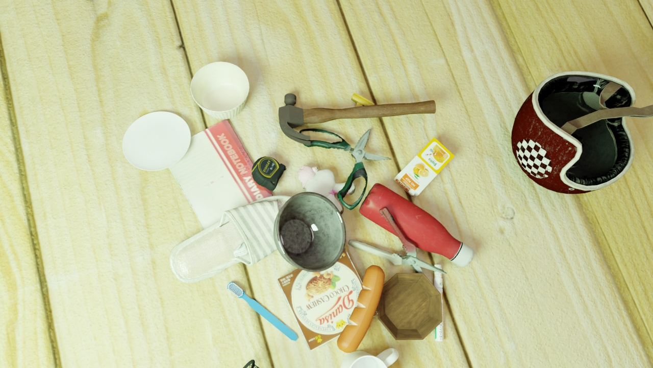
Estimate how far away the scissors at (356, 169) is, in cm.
95.0
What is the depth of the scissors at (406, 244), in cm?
91.2
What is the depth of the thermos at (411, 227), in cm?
92.4
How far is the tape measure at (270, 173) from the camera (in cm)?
93.4
